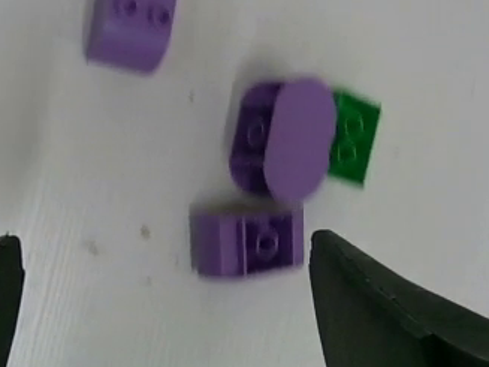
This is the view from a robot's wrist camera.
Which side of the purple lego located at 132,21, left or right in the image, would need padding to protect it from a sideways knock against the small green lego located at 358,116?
right
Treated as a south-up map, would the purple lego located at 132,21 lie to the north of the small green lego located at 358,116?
no
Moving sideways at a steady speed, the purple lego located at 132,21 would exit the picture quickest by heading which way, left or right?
left
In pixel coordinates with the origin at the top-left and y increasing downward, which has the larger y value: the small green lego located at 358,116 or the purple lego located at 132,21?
the small green lego
